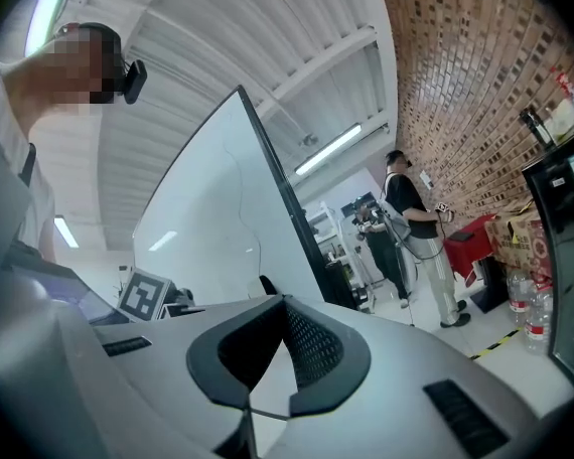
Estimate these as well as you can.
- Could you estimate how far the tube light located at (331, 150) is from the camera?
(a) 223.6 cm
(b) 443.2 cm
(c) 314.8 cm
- (a) 223.6 cm
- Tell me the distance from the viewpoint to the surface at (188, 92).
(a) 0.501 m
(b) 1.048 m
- (b) 1.048 m
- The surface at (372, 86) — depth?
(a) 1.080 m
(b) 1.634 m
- (b) 1.634 m
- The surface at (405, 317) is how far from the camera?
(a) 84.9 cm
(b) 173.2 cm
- (b) 173.2 cm
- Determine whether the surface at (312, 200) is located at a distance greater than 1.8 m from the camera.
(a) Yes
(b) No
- (a) Yes
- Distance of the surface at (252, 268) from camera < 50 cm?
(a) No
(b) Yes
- (b) Yes
